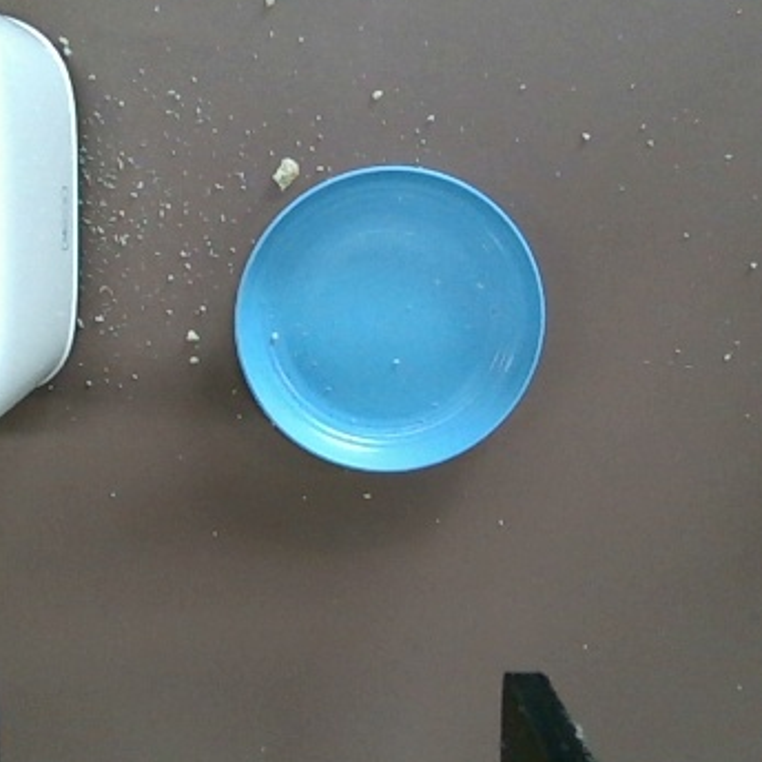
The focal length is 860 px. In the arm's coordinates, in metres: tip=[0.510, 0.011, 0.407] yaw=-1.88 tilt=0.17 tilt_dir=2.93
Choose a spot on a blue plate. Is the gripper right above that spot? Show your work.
Blue plate: at (390, 311)
Going straight down, the gripper lands at: (280, 303)
Gap right in the image ≈ 0.072 m
Gap up in the image ≈ -0.008 m
Image right, in the arm's axes = (cos(yaw), sin(yaw)) = (cos(-1.88), sin(-1.88)) = (-0.304, -0.953)
Image up, in the arm's axes = (-sin(yaw), cos(yaw)) = (0.953, -0.304)
Move = gap right × image right + gap up × image up = 0.072 × (-0.304, -0.953) + (-0.008) × (0.953, -0.304) = (-0.030, -0.066) m
Target = tip + move = (0.510, 0.011) + (-0.030, -0.066) = (0.480, -0.055) m
Length of the move = √((-0.030)² + (-0.066)²) = 0.072 m
Lined up (within 0.02 m)? 0.072 ≥ 0.02, so no
